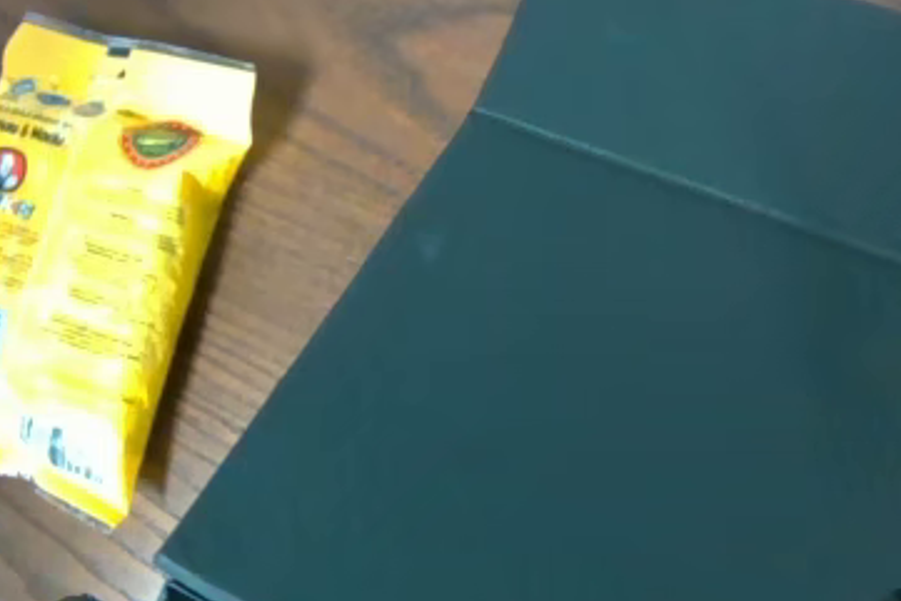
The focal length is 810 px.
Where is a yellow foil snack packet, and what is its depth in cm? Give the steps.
Pixel: (113, 138)
Endpoints: (0, 471), (143, 40)
Apparent size = √((143 − 0)² + (471 − 40)²) = 454 px
Actual size ≈ 16.9 cm
Depth = focal length × actual size / apparent size = 810 × 16.9 / 454 = 30.2 cm
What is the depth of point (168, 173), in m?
0.28
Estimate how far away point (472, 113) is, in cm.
28.3
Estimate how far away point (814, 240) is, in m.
0.25
